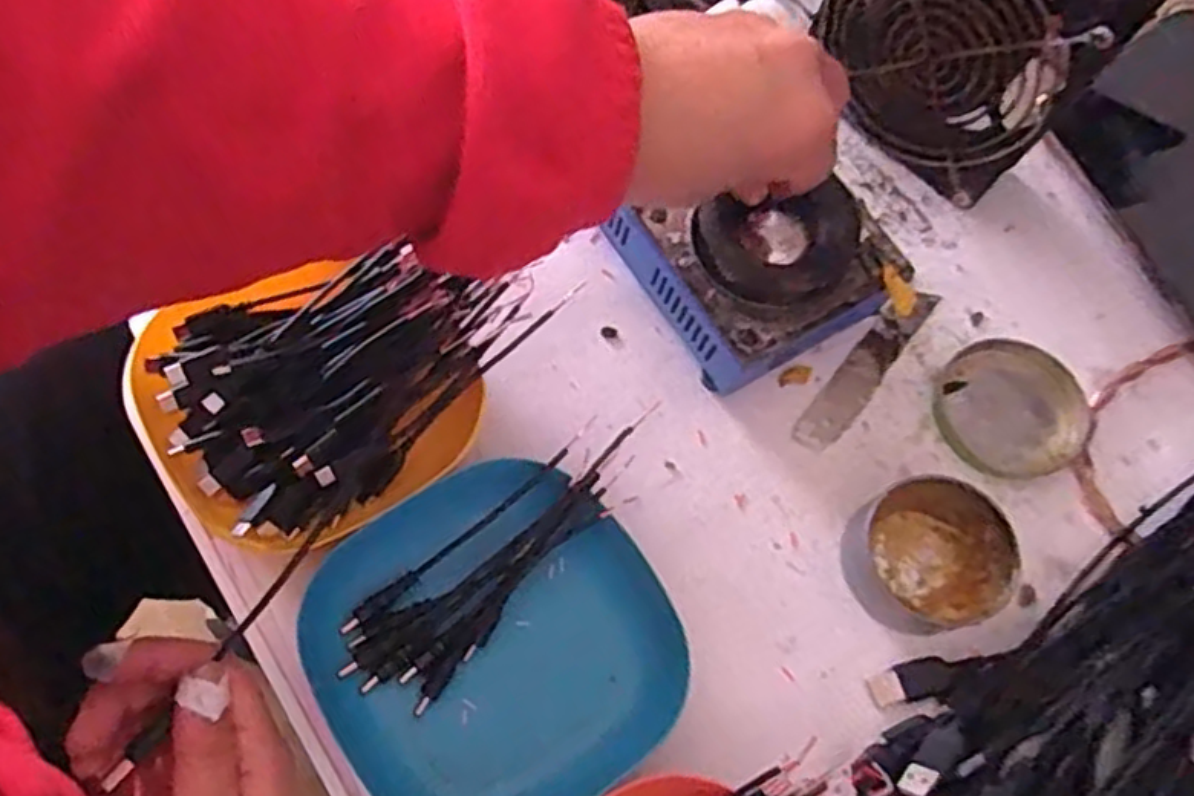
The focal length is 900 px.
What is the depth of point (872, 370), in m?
0.428
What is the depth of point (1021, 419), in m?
0.416
